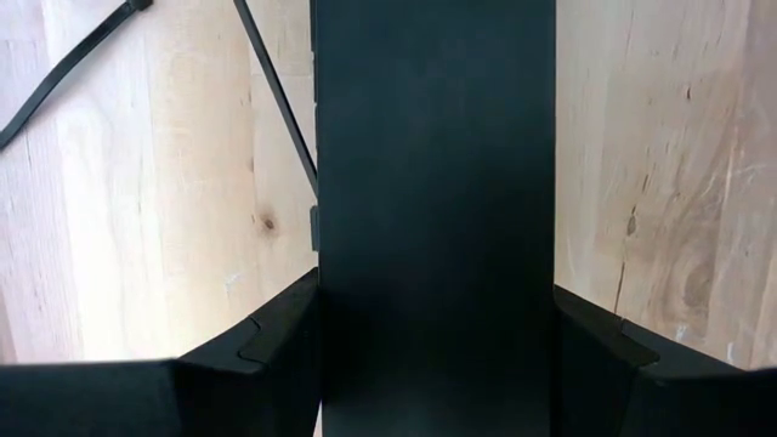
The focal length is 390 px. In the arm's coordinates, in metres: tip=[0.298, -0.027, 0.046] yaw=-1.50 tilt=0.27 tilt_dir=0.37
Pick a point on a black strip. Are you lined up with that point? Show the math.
Black strip: at (282, 98)
Where the gripper would land: (427, 290)
Error right in the image ≈ -0.058 m
Error up in the image ≈ 0.063 m
Image right, in the arm's axes = (cos(yaw), sin(yaw)) = (cos(-1.50), sin(-1.50)) = (0.071, -0.997)
Image up, in the arm's axes = (-sin(yaw), cos(yaw)) = (0.997, 0.071)
Move = error right * image right + error up * image up = -0.058 * (0.071, -0.997) + 0.063 * (0.997, 0.071) = (0.059, 0.062) m
Target = tip + move = (0.298, -0.027) + (0.059, 0.062) = (0.357, 0.035) m
Length of the move = sqrt(0.059^2 + 0.062^2) = 0.086 m
Lined up (within 0.02 m)? 0.086 >= 0.02, so no
